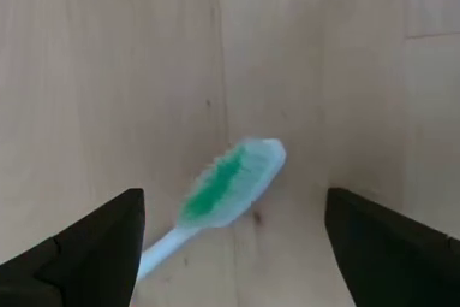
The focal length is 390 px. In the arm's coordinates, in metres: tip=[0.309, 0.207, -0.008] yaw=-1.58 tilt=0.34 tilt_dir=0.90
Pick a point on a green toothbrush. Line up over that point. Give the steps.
Green toothbrush: at (232, 183)
Spot straight below the gripper: (232, 199)
Error right in the picture: about 0.000 m
Error up in the picture: about 0.005 m
Picture right, in the arm's axes = (cos(yaw), sin(yaw)) = (cos(-1.58), sin(-1.58)) = (-0.009, -1.000)
Picture up, in the arm's axes = (-sin(yaw), cos(yaw)) = (1.000, -0.009)
Move = error right * picture right + error up * picture up = 0.000 * (-0.009, -1.000) + 0.005 * (1.000, -0.009) = (0.005, 0.000) m
Goal = tip + move = (0.309, 0.207) + (0.005, 0.000) = (0.314, 0.207) m
Distance to move = sqrt(0.005^2 + 0.000^2) = 0.005 m
Lined up before moving (within 0.02 m)? 0.005 < 0.02, so yes
